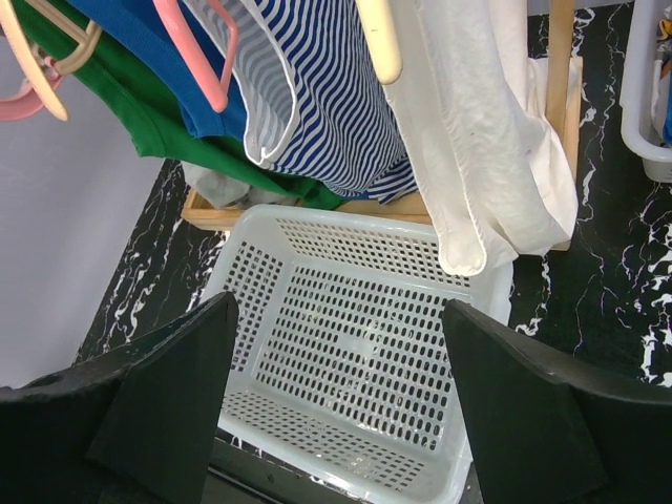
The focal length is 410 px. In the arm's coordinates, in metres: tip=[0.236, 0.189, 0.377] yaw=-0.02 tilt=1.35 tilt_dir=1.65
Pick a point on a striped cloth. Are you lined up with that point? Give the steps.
Striped cloth: at (320, 118)
Going straight down, the gripper lands at: (478, 407)
Offset right in the image ~ -0.049 m
Offset up in the image ~ 0.183 m
Image right, in the arm's axes = (cos(yaw), sin(yaw)) = (cos(-0.02), sin(-0.02)) = (1.000, -0.020)
Image up, in the arm's axes = (-sin(yaw), cos(yaw)) = (0.020, 1.000)
Move = offset right * image right + offset up * image up = -0.049 * (1.000, -0.020) + 0.183 * (0.020, 1.000) = (-0.045, 0.184) m
New position = tip + move = (0.236, 0.189) + (-0.045, 0.184) = (0.191, 0.373) m
Distance to move = sqrt((-0.045)**2 + 0.184**2) = 0.189 m
Lined up (within 0.02 m)? 0.189 >= 0.02, so no
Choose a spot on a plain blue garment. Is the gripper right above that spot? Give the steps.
Plain blue garment: at (131, 21)
Going straight down, the gripper lands at: (478, 407)
Offset right in the image ~ -0.154 m
Offset up in the image ~ 0.235 m
Image right, in the arm's axes = (cos(yaw), sin(yaw)) = (cos(-0.02), sin(-0.02)) = (1.000, -0.020)
Image up, in the arm's axes = (-sin(yaw), cos(yaw)) = (0.020, 1.000)
Move = offset right * image right + offset up * image up = -0.154 * (1.000, -0.020) + 0.235 * (0.020, 1.000) = (-0.149, 0.238) m
New position = tip + move = (0.236, 0.189) + (-0.149, 0.238) = (0.087, 0.427) m
Distance to move = sqrt((-0.149)**2 + 0.238**2) = 0.281 m
Lined up (within 0.02 m)? 0.281 >= 0.02, so no
